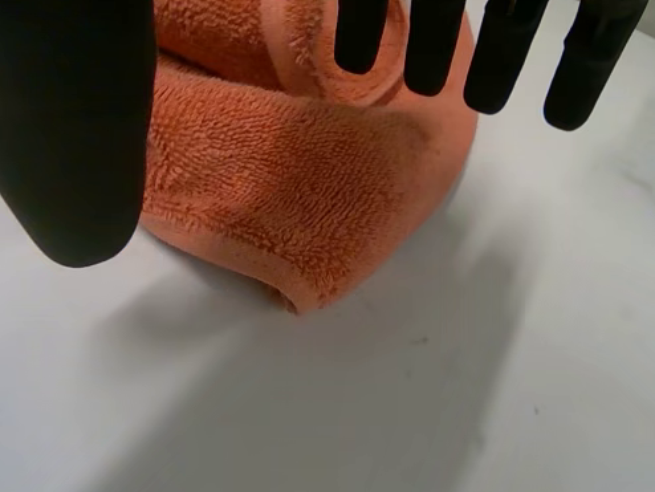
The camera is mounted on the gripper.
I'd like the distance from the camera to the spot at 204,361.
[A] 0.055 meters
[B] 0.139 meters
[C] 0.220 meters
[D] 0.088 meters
[B]
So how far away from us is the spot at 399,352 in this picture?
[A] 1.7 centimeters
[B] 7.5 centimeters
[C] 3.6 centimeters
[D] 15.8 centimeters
[D]
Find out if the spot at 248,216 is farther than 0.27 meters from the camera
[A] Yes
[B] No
[B]
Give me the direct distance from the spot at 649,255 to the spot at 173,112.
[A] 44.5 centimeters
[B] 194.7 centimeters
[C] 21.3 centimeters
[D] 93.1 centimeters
[C]
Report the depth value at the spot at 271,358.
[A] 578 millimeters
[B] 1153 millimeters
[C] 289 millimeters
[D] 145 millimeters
[D]
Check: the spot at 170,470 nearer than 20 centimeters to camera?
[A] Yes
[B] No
[A]
